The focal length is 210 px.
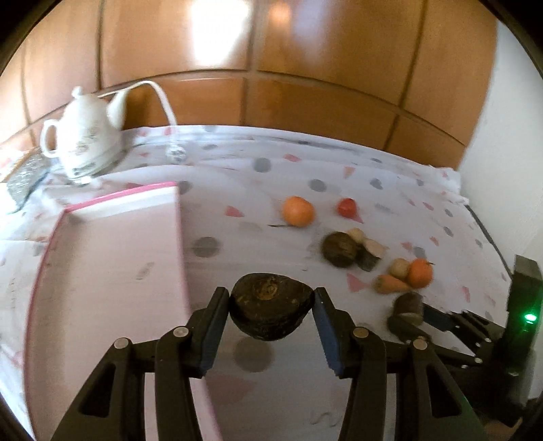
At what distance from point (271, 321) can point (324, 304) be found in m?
0.028

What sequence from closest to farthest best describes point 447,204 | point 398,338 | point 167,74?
1. point 398,338
2. point 167,74
3. point 447,204

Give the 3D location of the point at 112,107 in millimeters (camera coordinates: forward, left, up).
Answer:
(254, 300, 246)

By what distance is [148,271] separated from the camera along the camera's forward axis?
18.1cm

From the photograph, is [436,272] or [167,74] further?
[167,74]

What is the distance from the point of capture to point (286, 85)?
1.216 ft

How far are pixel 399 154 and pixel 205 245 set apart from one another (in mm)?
589

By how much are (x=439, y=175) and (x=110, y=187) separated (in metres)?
0.813

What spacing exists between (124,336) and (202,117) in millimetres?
452

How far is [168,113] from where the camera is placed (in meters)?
0.283

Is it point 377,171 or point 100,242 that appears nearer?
point 100,242

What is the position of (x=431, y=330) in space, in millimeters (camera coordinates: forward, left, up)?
(171, -192, -112)

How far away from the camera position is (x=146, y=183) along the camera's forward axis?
0.911ft

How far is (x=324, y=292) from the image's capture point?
0.108m

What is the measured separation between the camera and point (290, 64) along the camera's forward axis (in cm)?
33.1

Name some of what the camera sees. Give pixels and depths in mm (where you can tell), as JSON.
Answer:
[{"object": "white wall", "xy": [502, 136]}, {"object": "pink tray", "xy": [112, 258], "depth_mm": 182}, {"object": "dark brown rounded chunk", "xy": [270, 305], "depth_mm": 105}]

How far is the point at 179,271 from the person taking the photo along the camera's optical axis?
185mm

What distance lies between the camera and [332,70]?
34.0 cm
